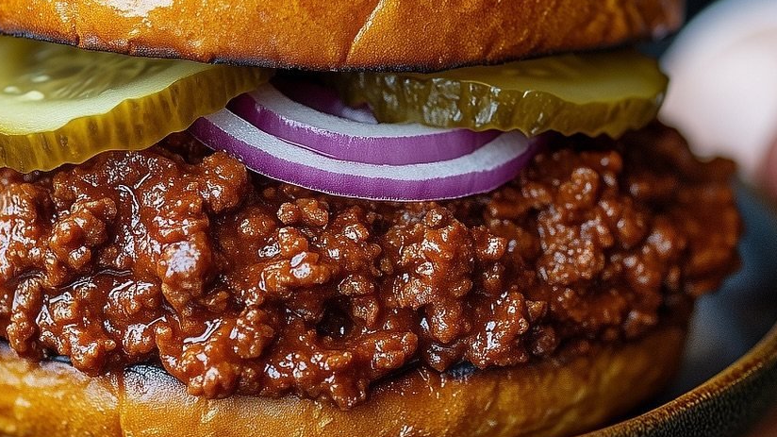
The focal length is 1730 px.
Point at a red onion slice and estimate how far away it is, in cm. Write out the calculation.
Position in the image: (364, 175)
Edge pixels: (190, 131), (512, 177)
Size in the image = sqrt((512 - 190)**2 + (177 - 131)**2) = 325 px
Real size ~ 4.5 cm
Depth = focal length * real size / size in the image = 1730 * 4.5 / 325 = 24.0 cm
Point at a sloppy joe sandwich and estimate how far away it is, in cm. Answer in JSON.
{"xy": [272, 116], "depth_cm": 23.9}
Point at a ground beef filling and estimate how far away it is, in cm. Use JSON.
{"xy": [265, 252], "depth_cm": 23.6}
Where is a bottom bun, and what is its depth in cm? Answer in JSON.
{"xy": [255, 424], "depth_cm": 23.2}
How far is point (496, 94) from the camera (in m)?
0.236
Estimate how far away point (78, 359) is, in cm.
23.3
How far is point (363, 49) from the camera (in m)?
0.226
